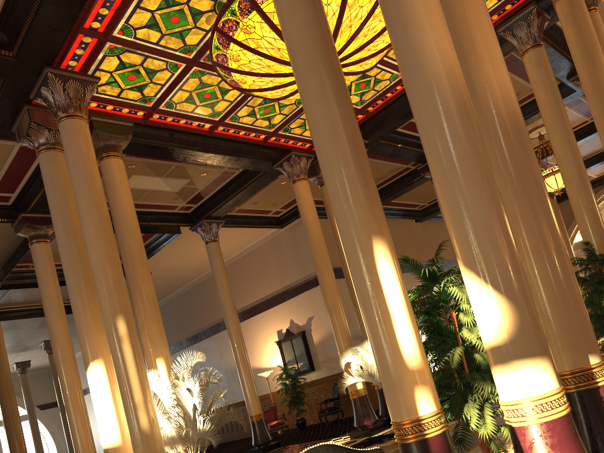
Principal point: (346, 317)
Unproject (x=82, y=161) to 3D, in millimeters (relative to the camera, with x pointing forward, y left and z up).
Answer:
(6360, 3246, 1934)

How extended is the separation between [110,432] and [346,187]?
4.86m

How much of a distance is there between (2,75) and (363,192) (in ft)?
17.8

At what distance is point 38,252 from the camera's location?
32.2ft

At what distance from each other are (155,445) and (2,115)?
491 cm

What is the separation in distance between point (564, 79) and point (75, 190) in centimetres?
965

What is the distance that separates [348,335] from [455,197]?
735cm

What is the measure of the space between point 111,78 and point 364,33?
3579 mm

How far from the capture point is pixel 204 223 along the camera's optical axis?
41.4 ft

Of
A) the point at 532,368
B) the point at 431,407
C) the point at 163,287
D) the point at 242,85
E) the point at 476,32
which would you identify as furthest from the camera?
the point at 163,287

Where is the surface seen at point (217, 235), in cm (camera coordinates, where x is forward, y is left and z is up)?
(1290, 317, 207)

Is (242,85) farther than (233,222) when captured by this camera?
No

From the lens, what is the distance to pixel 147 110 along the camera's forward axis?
807 cm

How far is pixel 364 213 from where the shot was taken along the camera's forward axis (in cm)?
349

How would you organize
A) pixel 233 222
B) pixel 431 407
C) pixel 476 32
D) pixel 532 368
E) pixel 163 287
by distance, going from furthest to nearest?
pixel 163 287
pixel 233 222
pixel 476 32
pixel 431 407
pixel 532 368

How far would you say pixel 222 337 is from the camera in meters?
18.9

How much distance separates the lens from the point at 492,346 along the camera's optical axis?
9.60 feet

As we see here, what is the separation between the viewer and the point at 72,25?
5.73 metres

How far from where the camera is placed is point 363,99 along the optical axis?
9.75 m

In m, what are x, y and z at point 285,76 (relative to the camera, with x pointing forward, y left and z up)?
(7.35, 0.86, 3.46)

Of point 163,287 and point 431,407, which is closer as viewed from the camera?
point 431,407

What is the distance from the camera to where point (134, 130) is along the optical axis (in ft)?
27.5

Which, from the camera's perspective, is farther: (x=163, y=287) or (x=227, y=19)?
(x=163, y=287)
